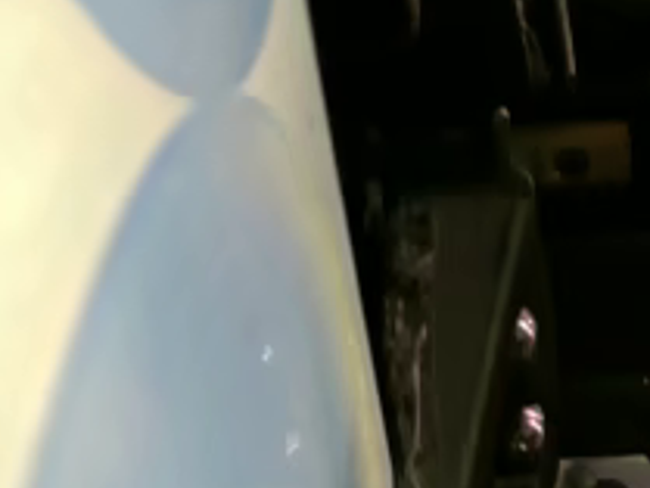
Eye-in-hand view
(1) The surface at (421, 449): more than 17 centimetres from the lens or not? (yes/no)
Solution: No.
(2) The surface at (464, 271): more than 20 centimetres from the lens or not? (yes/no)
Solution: No.
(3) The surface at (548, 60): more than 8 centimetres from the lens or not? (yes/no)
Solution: Yes.
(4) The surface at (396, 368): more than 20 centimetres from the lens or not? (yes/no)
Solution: No.
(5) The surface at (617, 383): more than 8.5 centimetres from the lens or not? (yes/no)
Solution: Yes.
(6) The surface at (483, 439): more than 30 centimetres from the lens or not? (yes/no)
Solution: No.
